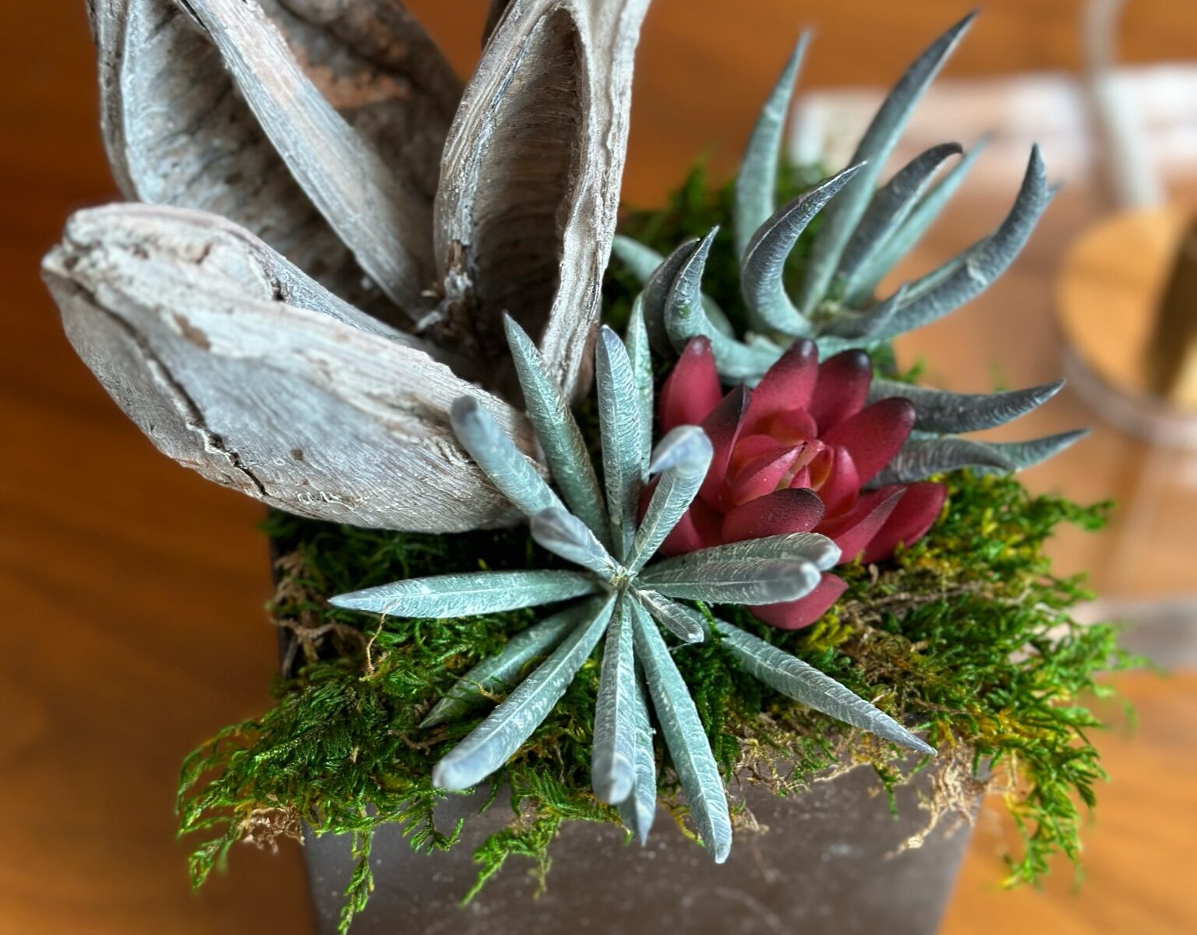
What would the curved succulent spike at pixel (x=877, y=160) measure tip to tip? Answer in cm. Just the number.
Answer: 6.2
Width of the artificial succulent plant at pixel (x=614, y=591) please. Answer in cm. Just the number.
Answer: 9.1
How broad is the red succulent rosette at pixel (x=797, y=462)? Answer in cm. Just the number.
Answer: 4.8
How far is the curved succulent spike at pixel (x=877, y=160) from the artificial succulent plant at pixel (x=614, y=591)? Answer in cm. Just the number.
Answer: 9.4
